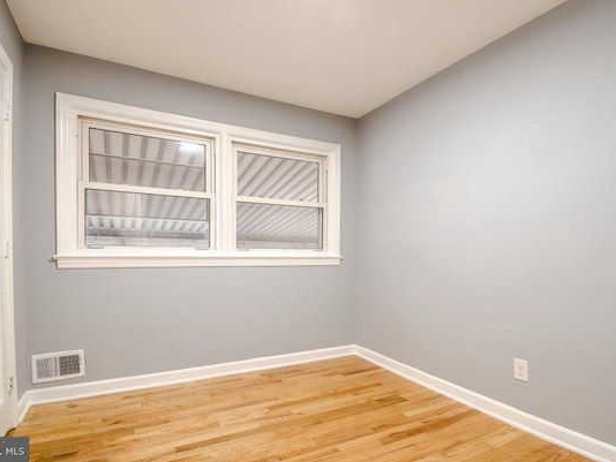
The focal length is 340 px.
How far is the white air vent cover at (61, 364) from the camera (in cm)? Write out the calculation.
Edges: (31, 369), (84, 362)
Physical span ≈ 38.4 cm
Span in pixels = sqrt((84 - 31)^2 + (369 - 362)^2) = 53 px
Depth = focal length * physical span / span in pixels = 340 * 38.4 / 53 = 246.3 cm
